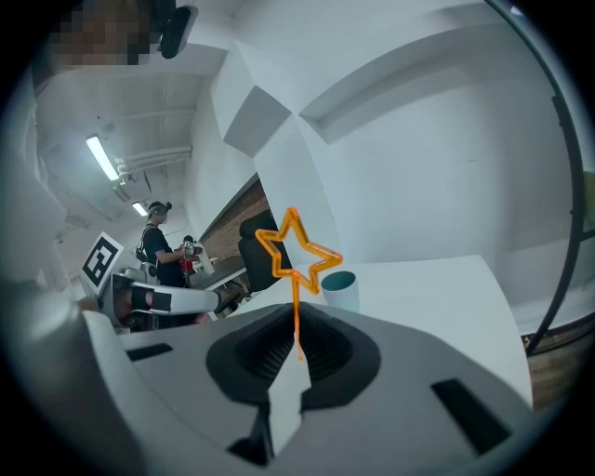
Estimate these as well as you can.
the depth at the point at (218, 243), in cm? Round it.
270 centimetres.
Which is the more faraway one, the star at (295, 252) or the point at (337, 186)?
The star at (295, 252).
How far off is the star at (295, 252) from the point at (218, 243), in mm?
2491 millimetres.
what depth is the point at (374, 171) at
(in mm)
545 millimetres.
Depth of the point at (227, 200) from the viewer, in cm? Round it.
138 centimetres.
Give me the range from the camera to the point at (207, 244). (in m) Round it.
3.62 metres.
